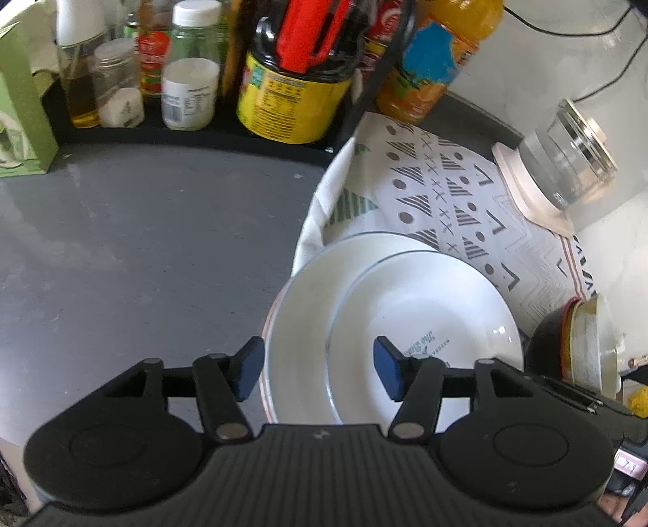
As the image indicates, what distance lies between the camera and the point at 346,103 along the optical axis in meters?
0.268

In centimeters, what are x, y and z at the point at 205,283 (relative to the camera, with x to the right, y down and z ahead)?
(-9.0, 0.9, 22.6)

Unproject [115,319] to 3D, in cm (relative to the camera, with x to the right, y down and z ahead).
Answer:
(-15.5, 3.7, 19.0)

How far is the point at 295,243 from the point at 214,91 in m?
0.168

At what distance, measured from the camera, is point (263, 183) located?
0.277 metres

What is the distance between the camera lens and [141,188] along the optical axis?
0.234 m

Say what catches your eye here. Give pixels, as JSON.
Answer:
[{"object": "larger white plate", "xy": [299, 324]}]

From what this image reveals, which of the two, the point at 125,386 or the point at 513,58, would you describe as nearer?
the point at 125,386

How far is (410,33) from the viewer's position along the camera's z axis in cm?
16.2

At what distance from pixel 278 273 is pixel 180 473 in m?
0.209

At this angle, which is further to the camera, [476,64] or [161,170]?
[476,64]

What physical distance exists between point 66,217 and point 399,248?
0.971ft

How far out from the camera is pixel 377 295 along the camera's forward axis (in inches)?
8.13

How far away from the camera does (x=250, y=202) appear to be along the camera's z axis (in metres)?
0.266

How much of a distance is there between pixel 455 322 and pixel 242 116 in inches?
10.31

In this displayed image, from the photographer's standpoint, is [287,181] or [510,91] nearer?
[287,181]

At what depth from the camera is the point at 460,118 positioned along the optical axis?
43.7 cm

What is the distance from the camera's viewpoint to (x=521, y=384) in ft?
0.244
